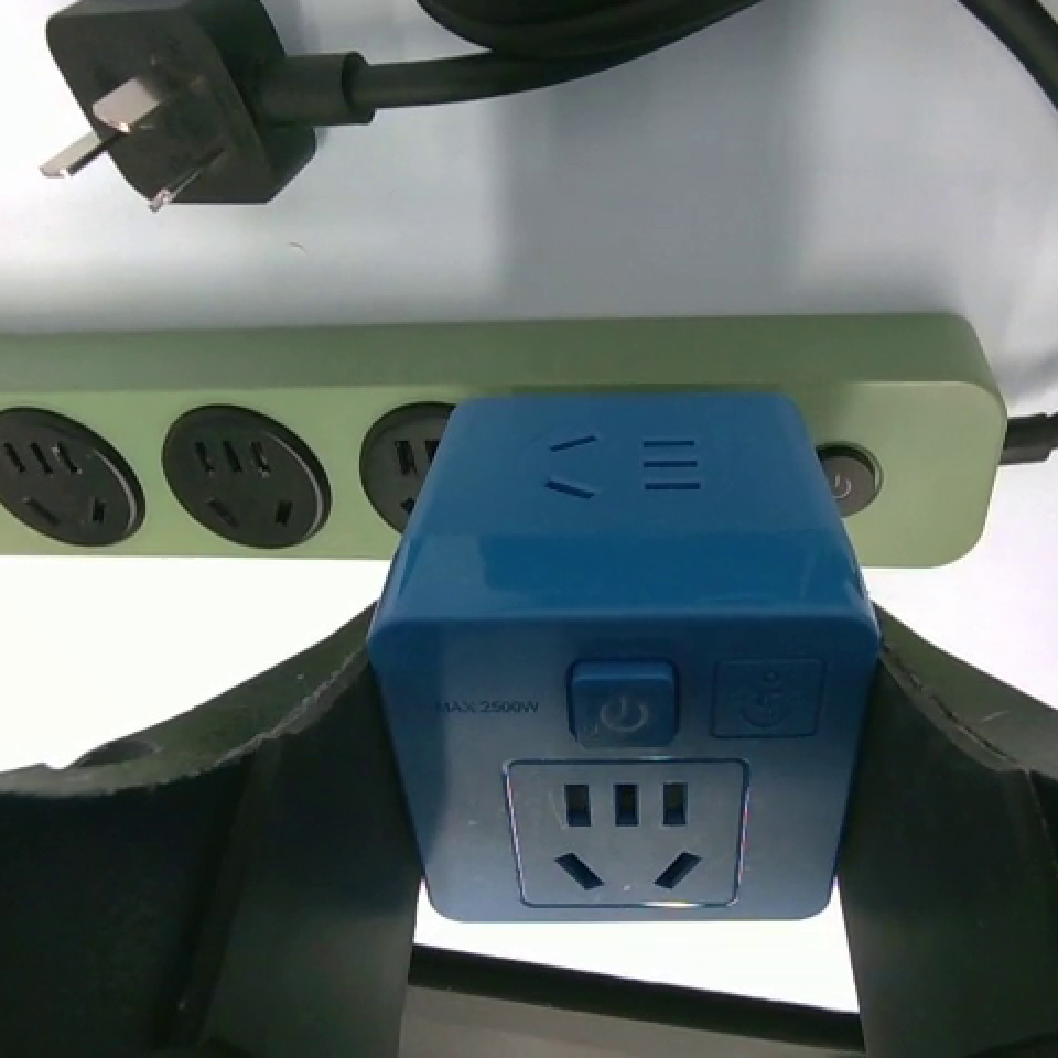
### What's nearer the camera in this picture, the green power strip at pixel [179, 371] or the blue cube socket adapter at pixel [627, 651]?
the blue cube socket adapter

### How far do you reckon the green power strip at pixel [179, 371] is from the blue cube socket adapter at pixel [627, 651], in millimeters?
115 millimeters

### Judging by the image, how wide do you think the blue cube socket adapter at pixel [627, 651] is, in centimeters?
5.7 centimeters

